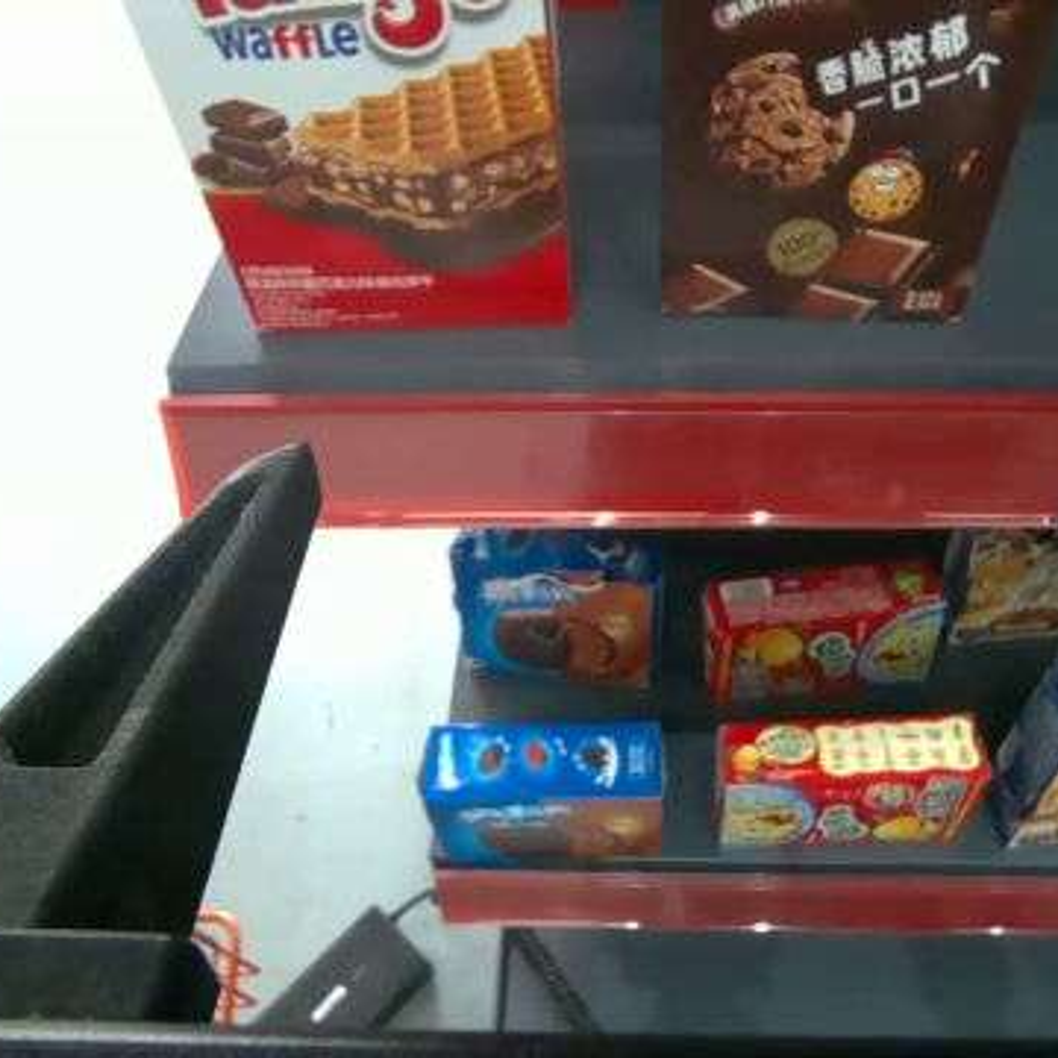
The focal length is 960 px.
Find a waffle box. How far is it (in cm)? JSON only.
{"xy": [362, 107], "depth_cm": 24.7}
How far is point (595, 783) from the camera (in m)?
0.56
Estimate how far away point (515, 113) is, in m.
0.25
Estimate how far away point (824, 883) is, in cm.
59.5
